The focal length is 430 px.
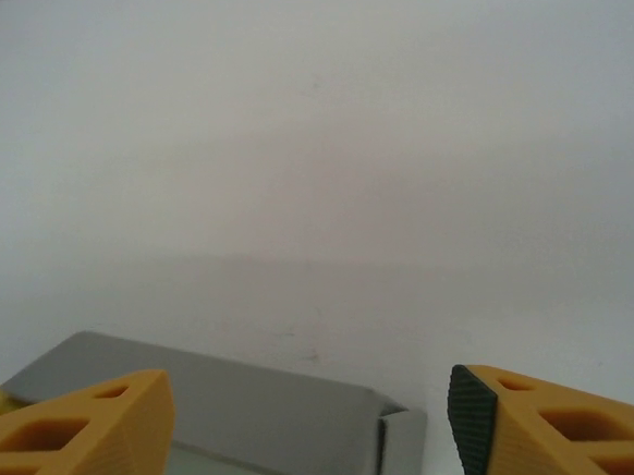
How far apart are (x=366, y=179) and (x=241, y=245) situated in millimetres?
100

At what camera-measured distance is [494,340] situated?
231mm

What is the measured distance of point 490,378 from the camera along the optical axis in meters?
0.084

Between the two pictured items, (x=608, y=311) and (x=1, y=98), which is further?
(x=1, y=98)

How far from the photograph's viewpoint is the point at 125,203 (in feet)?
1.170

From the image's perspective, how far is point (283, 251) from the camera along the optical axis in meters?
0.292

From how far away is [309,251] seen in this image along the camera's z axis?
285 mm

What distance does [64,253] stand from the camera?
0.359 metres

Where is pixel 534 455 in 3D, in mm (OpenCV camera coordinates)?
(33, 34, 65)

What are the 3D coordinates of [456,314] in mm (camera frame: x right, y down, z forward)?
(79, 44, 242)

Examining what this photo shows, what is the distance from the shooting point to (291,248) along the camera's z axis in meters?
0.290

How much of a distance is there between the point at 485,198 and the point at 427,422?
134 mm

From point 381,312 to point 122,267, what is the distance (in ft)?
0.681

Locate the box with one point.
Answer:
[248, 415]

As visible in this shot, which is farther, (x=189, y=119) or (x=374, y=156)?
(x=189, y=119)

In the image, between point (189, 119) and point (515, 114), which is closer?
point (515, 114)

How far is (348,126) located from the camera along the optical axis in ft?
1.016

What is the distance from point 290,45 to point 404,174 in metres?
0.165
